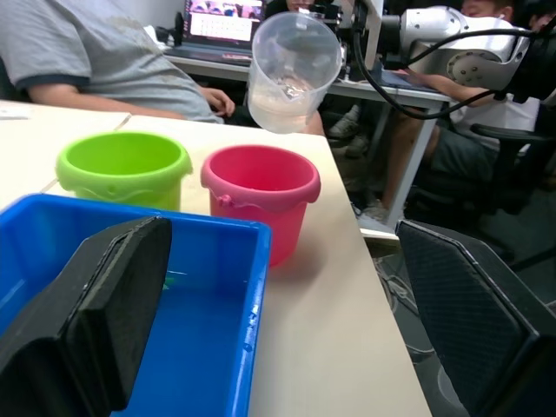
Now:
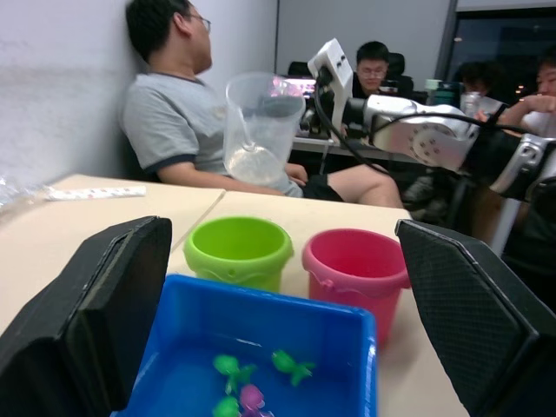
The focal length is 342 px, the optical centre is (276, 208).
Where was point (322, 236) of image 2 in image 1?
[224, 152]
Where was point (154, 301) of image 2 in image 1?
on the gripper
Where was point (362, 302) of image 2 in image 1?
[262, 217]
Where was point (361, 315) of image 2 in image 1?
[257, 229]
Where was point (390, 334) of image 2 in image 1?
[295, 251]
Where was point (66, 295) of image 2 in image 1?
on the gripper
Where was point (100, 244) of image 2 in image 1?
on the gripper
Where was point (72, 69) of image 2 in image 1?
out of view
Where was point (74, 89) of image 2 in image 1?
out of view
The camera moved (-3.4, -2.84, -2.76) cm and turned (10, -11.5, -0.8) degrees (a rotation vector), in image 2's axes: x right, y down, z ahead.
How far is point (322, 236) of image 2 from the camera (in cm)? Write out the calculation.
Same point in image 1: (224, 152)
Lens distortion: small
Corrected for the turn = (224, 152) rotated by (-10, 11.5, 0.8) degrees = (294, 212)
Shift in x = 294 − 322 = -28 px
Pixels from centre = 294 − 276 = 18 px
Depth = (focal length × move right − pixels from centre × move ahead) ÷ shift = (342 × (-3.4) − 18 × (-2.76)) ÷ (-28) = (-1162.8 − (-49.68)) ÷ (-28) = -1113.12 ÷ (-28) = 39.8 cm
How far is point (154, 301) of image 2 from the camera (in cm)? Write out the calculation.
Same point in image 1: it moves with the camera, so can't triangulate
Depth by eye ≈ 8.1 cm
